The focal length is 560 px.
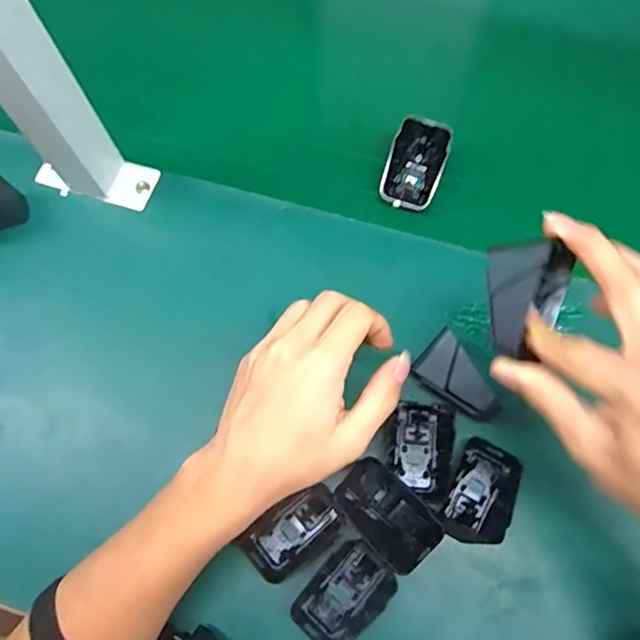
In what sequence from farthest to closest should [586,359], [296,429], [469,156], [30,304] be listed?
[469,156]
[30,304]
[296,429]
[586,359]

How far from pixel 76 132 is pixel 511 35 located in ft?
2.047

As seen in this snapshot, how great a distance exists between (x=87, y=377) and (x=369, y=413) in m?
0.245

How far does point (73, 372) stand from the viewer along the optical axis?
44.3 cm

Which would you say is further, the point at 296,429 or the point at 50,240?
the point at 50,240

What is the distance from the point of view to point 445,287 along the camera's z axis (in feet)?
1.441

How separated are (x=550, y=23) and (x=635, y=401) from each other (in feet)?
2.337

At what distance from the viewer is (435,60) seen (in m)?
0.829

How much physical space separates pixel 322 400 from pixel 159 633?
173 millimetres

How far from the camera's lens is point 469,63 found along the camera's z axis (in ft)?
2.689

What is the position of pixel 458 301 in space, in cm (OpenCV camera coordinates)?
(11.0, -1.4, 44.0)

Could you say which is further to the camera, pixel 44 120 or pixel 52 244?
pixel 52 244

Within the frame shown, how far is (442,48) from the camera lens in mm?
821

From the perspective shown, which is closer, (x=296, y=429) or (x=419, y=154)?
(x=296, y=429)

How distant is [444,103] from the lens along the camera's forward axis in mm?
850

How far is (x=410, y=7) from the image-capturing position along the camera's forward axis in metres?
0.801

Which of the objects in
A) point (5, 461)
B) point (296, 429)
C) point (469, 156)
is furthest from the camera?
point (469, 156)

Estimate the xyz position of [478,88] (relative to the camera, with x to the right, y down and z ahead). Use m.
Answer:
(0.235, -0.342, 0.830)

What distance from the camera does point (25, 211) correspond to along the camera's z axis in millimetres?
495

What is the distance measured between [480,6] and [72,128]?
0.607 meters

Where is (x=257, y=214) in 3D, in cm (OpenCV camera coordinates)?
(-5.3, -9.0, 48.6)

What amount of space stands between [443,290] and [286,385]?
0.186 metres

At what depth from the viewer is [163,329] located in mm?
461
